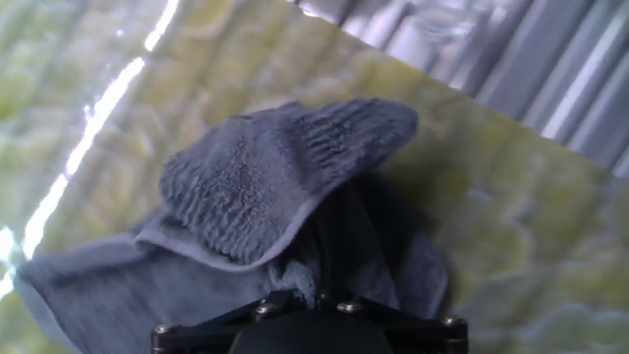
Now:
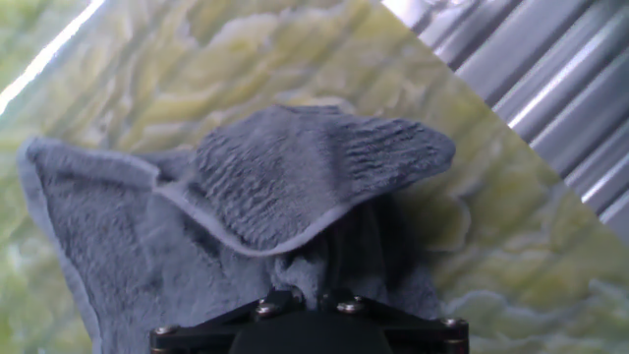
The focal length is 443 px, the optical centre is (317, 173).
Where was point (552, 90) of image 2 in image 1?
[580, 92]
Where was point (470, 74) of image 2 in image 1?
[493, 98]
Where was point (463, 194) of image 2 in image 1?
[521, 217]
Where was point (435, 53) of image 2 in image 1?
[453, 87]
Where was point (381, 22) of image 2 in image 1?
[391, 72]
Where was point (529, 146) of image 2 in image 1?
[573, 152]
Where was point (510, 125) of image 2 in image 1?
[548, 136]
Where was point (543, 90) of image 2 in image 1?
[571, 94]
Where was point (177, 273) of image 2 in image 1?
out of view
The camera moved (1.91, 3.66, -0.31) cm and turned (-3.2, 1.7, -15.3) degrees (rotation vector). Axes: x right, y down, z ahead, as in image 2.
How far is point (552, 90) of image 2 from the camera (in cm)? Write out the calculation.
In image 1: (580, 92)
Lens distortion: small
Without the rotation = (580, 92) rotated by (3.2, -1.7, 15.3) degrees = (580, 138)
Disparity in y = 138 - 90 = 48 px
Pixels from centre = 138 - 173 = -35 px
Depth = (focal length · move down - pixels from centre · move ahead) / disparity = (443 · 3.66 - (-35) · (-0.31)) / 48 = (1621.38 - 10.85) / 48 = 1610.53 / 48 = 33.6 cm
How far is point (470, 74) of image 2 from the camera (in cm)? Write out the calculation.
In image 1: (493, 98)
Lens distortion: small
Without the rotation = (493, 98) rotated by (3.2, -1.7, 15.3) degrees = (496, 121)
Disparity in y = 121 - 74 = 47 px
Pixels from centre = 121 - 173 = -52 px
Depth = (focal length · move down - pixels from centre · move ahead) / disparity = (443 · 3.66 - (-52) · (-0.31)) / 47 = (1621.38 - 16.12) / 47 = 1605.26 / 47 = 34.2 cm
